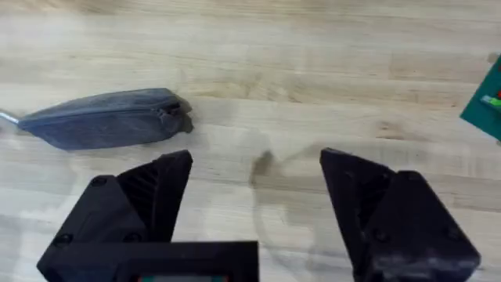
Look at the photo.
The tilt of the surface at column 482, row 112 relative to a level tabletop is 3 degrees.
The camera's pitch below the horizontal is 81 degrees.
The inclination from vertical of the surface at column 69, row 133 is 27 degrees.
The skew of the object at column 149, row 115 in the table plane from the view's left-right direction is 10 degrees.
